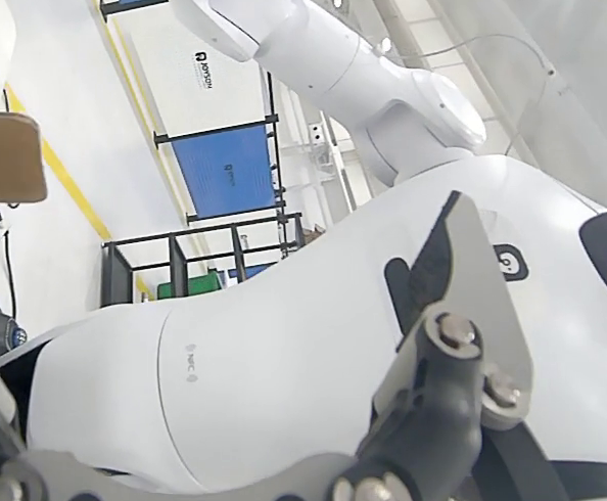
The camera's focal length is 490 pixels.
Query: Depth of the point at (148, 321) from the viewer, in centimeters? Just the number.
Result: 56.0
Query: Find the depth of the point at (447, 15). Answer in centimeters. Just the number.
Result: 524.1
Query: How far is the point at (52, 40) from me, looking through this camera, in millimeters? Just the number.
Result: 2181
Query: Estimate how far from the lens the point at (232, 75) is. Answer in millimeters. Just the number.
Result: 3682
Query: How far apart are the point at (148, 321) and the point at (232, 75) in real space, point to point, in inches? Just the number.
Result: 136.1
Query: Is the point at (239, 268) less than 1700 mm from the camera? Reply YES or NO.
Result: NO
